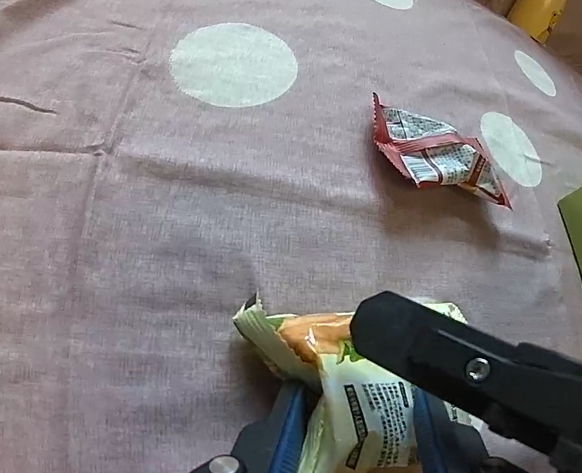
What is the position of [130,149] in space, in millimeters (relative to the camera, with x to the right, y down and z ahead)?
(-67, -37, 151)

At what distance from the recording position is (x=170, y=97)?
0.558 ft

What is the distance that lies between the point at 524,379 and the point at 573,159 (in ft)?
1.114

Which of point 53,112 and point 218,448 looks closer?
point 218,448

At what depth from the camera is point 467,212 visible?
0.658 feet

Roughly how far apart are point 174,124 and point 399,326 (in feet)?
0.425

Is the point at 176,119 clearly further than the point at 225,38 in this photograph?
No

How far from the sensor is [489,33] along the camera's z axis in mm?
350

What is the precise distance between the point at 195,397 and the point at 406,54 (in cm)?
25.7

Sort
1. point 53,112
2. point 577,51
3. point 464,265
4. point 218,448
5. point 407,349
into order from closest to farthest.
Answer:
point 407,349 → point 218,448 → point 53,112 → point 464,265 → point 577,51

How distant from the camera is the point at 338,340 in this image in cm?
11.1

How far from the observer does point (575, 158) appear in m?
0.301

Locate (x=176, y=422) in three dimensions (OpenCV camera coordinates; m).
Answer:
(-0.039, 0.056, 0.111)

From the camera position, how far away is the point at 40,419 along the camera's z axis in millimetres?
96

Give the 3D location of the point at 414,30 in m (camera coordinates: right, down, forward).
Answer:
(0.091, -0.172, 0.281)

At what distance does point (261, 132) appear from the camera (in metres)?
0.178

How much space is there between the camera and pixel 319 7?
24.6 centimetres

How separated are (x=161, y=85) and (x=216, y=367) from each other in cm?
12.9

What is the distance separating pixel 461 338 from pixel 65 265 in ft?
0.413

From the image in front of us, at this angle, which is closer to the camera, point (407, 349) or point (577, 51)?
point (407, 349)

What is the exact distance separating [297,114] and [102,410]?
0.507ft

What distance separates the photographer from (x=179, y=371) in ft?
0.394

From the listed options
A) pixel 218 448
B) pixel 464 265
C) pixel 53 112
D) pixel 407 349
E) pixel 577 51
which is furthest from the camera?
pixel 577 51
